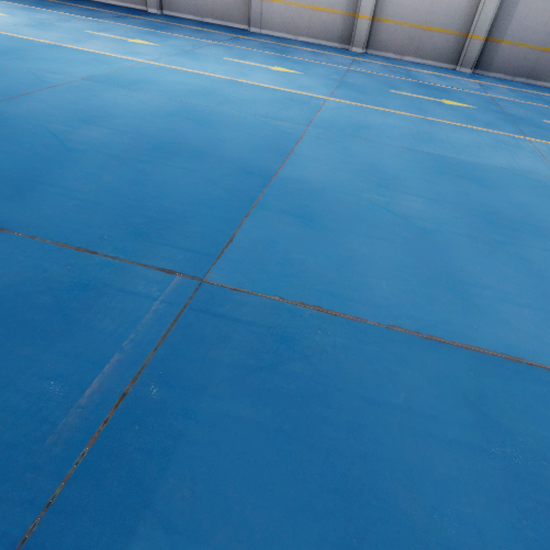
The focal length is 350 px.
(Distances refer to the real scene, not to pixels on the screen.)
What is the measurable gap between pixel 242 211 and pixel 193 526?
2599mm

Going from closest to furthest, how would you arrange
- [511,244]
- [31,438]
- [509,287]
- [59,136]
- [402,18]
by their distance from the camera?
[31,438] < [509,287] < [511,244] < [59,136] < [402,18]

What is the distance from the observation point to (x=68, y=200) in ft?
11.0

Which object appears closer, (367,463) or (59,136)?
(367,463)

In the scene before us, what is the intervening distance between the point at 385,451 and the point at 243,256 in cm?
178

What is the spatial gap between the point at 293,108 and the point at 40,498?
6.39 meters

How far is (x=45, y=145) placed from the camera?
4.17 meters

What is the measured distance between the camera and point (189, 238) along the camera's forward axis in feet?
10.0

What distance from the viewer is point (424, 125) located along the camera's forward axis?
6.44 metres

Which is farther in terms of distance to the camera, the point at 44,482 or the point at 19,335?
the point at 19,335

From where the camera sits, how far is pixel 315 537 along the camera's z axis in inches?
58.2

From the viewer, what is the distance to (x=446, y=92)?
29.6 feet

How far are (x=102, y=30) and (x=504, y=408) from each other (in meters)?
12.5

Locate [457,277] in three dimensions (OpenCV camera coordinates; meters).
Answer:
(1.60, 0.02, 2.96)

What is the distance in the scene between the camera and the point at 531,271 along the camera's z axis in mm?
3127

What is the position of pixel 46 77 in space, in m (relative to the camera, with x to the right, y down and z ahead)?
(-3.75, -3.26, 6.15)

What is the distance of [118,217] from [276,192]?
158cm

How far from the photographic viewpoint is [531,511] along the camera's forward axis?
5.23ft

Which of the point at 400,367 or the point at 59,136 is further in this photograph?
the point at 59,136

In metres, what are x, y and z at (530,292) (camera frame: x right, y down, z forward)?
(2.22, 0.15, 2.89)

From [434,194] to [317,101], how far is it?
3803 millimetres

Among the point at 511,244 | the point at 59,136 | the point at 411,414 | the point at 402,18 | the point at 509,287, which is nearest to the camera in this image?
the point at 411,414

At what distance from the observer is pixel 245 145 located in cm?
478
